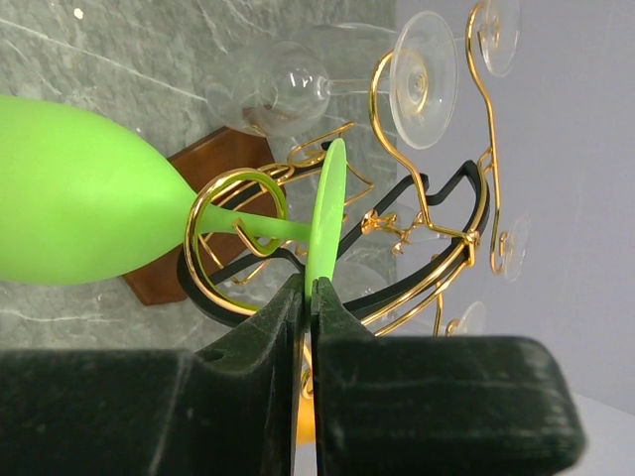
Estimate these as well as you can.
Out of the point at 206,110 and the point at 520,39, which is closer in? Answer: the point at 206,110
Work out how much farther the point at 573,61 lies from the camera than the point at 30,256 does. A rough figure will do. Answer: 14 inches
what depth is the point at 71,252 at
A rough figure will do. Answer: 6 inches
